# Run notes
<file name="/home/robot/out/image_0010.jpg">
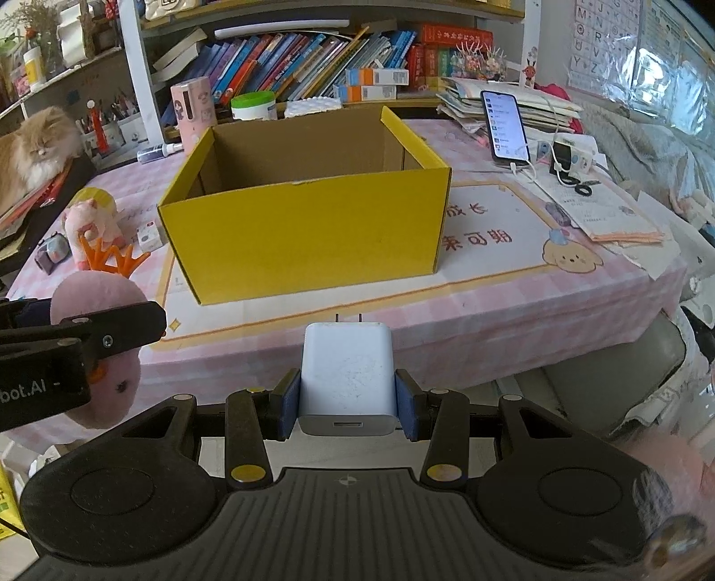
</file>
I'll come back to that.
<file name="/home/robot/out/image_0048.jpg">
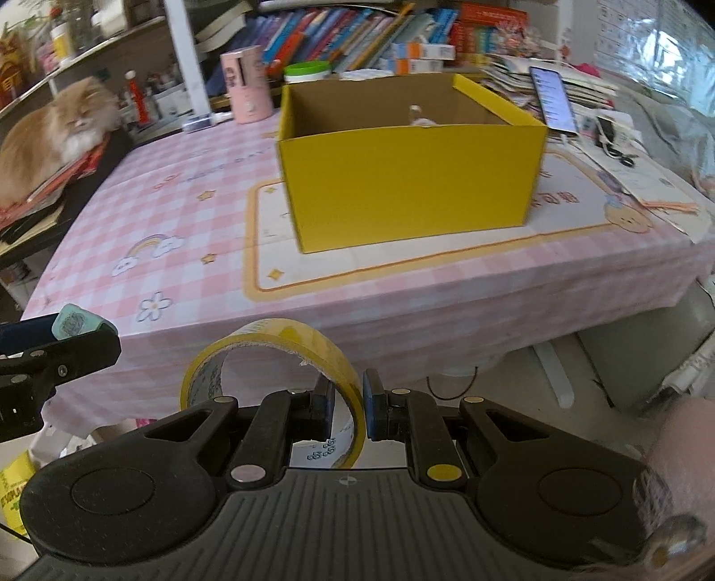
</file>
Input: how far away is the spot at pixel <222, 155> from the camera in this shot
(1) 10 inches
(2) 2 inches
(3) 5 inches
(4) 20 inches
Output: (4)
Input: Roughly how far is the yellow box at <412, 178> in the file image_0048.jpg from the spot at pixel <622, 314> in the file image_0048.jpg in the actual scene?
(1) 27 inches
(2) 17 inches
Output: (2)
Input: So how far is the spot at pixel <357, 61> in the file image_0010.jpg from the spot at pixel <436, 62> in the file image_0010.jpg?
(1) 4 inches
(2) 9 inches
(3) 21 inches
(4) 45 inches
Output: (2)
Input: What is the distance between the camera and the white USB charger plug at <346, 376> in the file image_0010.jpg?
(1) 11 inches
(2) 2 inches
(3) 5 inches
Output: (3)
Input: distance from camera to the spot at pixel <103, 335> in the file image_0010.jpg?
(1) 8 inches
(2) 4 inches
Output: (2)
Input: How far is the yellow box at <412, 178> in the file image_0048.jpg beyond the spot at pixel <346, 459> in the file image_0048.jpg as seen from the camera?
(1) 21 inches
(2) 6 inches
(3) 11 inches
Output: (2)
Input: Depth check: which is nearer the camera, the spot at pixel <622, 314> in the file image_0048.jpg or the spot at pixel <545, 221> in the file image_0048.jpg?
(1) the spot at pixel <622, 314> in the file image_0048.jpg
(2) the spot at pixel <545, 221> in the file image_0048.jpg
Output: (2)
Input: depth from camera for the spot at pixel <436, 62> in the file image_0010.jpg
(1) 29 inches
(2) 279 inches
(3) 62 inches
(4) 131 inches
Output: (1)
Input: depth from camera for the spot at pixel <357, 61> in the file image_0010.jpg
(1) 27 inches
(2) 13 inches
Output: (1)
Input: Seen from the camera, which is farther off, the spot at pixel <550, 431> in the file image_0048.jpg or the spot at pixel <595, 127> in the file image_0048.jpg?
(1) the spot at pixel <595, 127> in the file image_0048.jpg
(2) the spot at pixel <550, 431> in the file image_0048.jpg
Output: (1)
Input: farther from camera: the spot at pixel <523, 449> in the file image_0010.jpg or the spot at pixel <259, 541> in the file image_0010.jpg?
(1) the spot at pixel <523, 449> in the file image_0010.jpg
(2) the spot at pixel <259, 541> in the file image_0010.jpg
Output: (1)
